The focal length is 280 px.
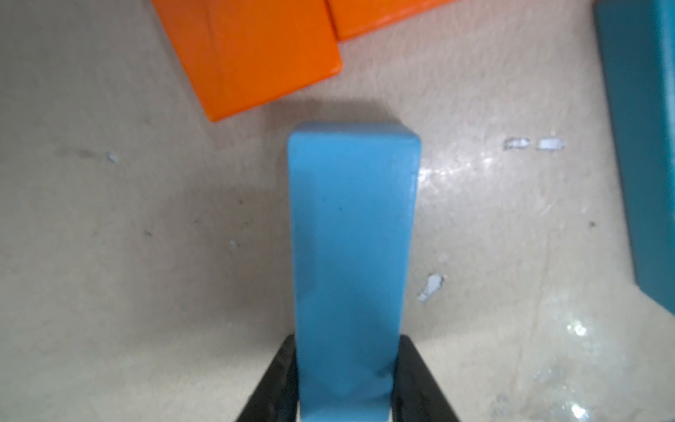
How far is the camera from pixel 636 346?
0.102 metres

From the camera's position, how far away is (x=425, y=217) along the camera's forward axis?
0.078m

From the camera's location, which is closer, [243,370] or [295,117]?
[295,117]

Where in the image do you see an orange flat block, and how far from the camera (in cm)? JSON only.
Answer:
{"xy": [243, 23], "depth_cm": 5.0}

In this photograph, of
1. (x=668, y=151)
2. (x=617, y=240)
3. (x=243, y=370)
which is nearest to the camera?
(x=668, y=151)

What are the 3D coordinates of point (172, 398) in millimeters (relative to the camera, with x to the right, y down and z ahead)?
(-58, 62, 109)

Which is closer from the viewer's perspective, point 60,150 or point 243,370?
point 60,150

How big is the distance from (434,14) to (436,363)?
10.2 cm

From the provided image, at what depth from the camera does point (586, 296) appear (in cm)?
9.1

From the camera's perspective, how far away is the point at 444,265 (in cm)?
8.5

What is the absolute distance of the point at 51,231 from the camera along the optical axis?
7.9 cm

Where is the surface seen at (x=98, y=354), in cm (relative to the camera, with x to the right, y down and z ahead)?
(-7.7, 4.3, 9.9)

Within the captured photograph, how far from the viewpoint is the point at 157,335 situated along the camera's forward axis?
95 mm

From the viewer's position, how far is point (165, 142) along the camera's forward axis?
0.227 ft

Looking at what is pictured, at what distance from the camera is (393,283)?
71 millimetres

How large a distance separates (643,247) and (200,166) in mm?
124

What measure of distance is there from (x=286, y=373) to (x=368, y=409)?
0.028m

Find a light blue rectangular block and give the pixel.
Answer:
[353, 250]

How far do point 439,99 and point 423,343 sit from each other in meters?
0.076
